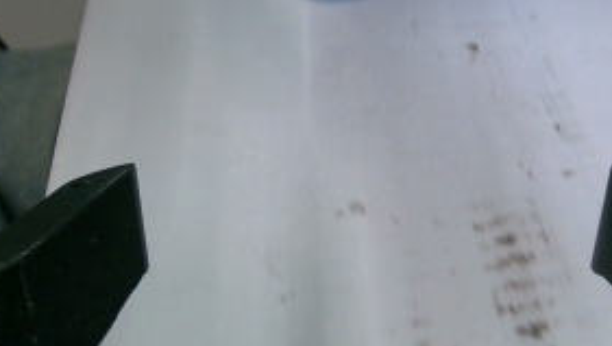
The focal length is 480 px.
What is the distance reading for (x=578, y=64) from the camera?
12.04 inches

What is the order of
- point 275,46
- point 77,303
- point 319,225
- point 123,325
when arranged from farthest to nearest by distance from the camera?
point 275,46 → point 319,225 → point 123,325 → point 77,303

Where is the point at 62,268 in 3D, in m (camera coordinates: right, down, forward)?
(-0.036, 0.014, 0.072)

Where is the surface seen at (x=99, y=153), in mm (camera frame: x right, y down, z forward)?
(-114, -11, 265)

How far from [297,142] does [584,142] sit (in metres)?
0.172

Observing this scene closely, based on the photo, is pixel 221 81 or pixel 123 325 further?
pixel 221 81

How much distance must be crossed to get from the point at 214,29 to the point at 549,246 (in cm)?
24.0

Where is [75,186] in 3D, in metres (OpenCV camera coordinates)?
(-0.042, 0.002, 0.088)

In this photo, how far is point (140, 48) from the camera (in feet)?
0.989

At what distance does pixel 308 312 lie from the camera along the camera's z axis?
0.227 metres

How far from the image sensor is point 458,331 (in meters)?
0.224

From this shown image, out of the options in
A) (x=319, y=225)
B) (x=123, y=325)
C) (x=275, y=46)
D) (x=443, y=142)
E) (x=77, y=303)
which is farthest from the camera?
(x=275, y=46)

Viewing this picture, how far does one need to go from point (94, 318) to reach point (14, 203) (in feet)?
1.078

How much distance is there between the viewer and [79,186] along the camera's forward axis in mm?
87

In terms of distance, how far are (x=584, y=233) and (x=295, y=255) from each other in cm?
15.5

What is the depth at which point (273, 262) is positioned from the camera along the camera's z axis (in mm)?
238

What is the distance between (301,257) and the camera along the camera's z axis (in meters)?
0.240

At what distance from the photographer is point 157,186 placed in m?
0.257

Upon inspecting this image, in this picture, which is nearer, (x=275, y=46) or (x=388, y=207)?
(x=388, y=207)

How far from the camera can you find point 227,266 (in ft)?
0.777

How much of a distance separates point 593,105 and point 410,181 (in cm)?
13.5

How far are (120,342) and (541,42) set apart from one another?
310 millimetres

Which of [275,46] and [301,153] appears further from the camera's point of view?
[275,46]
